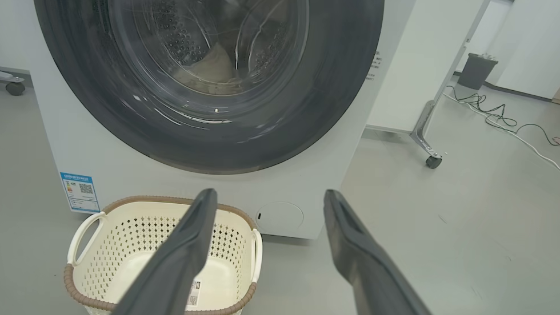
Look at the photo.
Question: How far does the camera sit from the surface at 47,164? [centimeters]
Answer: 76.7 centimetres

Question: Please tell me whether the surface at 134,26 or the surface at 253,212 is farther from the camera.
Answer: the surface at 253,212

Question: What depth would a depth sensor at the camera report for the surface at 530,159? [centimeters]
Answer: 150.9 centimetres

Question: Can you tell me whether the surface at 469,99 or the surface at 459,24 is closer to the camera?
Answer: the surface at 459,24

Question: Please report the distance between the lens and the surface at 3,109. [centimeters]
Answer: 95.8 centimetres

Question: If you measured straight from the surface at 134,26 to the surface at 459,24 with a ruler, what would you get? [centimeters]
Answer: 115.6 centimetres

